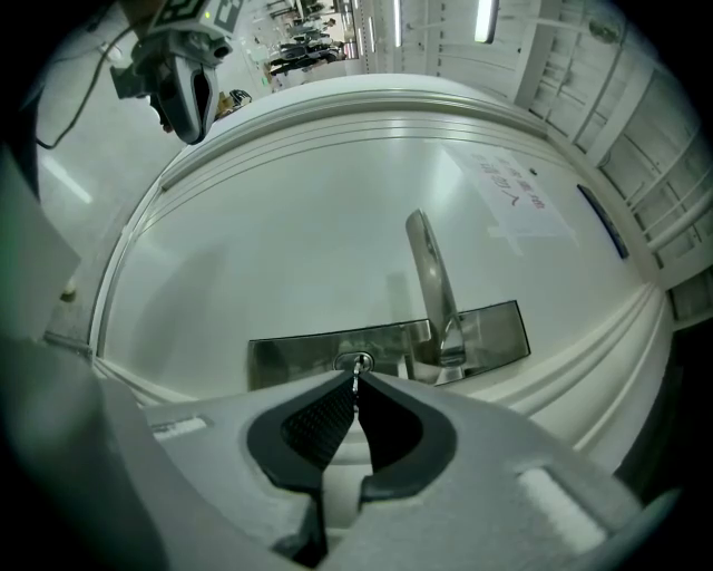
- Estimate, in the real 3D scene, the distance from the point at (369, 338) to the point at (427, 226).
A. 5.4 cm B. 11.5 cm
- B
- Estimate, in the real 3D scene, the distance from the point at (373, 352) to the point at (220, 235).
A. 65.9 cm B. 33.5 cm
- B
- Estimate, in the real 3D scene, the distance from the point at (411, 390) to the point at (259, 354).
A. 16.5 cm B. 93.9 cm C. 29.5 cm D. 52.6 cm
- A
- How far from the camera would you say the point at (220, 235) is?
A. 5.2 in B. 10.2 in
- B
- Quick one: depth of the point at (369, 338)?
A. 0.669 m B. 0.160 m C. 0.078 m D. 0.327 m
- B
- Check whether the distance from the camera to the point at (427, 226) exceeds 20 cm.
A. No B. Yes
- A
